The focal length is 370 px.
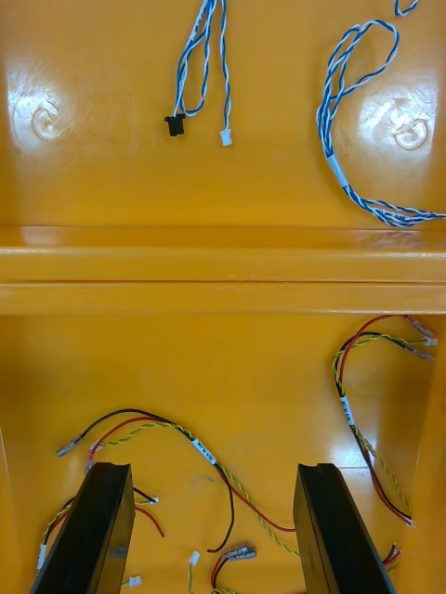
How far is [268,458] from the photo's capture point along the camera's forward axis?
26.2 cm

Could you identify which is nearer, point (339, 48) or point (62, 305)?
point (62, 305)

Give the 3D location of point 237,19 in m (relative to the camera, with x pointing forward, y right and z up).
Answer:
(0.191, 0.012, 0.146)

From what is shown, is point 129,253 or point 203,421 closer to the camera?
point 129,253

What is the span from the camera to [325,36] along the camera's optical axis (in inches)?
7.64

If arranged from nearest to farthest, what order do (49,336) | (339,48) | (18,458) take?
1. (339,48)
2. (49,336)
3. (18,458)

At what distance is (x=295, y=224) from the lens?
220mm

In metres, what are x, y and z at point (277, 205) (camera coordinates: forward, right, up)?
(0.217, 0.037, 0.054)

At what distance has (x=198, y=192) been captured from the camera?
21.4 centimetres

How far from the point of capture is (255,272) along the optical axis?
0.535 feet

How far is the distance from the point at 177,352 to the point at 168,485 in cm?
10.5

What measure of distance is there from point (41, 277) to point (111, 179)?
79 mm

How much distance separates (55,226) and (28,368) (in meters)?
0.095

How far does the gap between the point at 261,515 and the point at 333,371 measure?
0.414 feet

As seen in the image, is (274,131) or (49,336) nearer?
(274,131)

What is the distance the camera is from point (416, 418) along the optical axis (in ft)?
0.847

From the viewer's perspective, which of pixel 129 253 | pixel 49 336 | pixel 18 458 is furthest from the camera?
pixel 18 458

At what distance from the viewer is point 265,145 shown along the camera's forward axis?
208 millimetres

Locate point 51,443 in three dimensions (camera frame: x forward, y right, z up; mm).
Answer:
(252, -113, -102)

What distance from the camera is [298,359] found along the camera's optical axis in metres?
0.244

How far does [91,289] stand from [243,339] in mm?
111

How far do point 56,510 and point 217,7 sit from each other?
1.110ft

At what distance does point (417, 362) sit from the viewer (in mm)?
246
